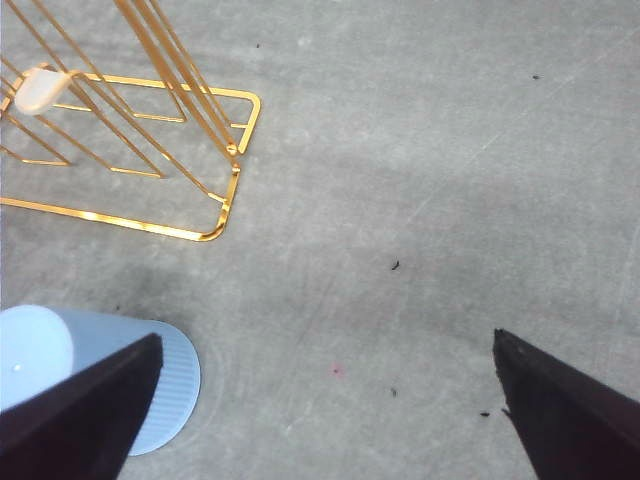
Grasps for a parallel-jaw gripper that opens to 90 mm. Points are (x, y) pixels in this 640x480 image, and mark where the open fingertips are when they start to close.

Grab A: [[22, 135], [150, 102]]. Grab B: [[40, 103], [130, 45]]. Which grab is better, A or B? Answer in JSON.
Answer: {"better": "A", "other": "slips"}

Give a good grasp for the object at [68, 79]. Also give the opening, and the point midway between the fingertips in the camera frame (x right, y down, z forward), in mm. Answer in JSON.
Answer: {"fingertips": [[20, 127], [154, 102]], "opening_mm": 73, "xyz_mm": [-125, -64, 234]}

